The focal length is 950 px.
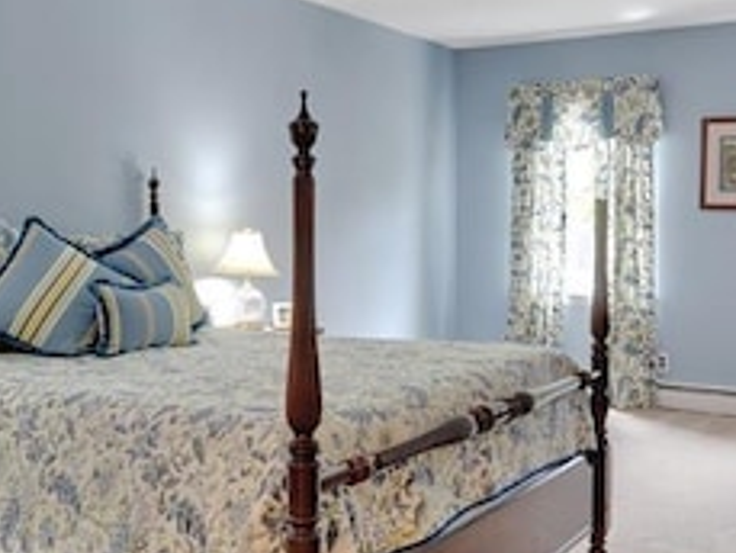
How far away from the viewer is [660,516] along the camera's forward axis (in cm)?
402

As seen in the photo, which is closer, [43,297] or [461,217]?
[43,297]

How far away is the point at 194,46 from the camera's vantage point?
4.84 meters

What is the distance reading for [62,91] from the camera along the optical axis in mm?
4218

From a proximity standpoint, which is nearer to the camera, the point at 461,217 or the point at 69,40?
the point at 69,40

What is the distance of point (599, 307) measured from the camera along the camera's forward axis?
129 inches

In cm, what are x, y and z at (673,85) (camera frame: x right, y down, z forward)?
(203, -127, 611)

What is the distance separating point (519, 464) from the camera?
3.03 metres

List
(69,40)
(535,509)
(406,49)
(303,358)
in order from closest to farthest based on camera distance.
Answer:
1. (303,358)
2. (535,509)
3. (69,40)
4. (406,49)

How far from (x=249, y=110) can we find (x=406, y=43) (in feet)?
5.68

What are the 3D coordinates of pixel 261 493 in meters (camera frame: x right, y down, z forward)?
(-0.22, 0.46, 2.06)

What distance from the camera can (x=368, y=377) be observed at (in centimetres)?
278

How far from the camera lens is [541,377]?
317 centimetres

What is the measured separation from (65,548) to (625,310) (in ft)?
15.0

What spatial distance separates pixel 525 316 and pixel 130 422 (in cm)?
469

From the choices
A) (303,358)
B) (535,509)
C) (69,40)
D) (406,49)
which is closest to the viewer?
(303,358)

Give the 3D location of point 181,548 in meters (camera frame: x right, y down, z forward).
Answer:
(-0.41, 0.61, 2.19)

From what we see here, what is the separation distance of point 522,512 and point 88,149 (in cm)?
256

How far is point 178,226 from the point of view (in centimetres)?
478

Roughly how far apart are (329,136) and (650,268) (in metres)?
2.30

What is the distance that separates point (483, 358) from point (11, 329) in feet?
5.13

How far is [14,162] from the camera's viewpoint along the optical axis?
403cm

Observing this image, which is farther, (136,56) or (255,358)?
(136,56)
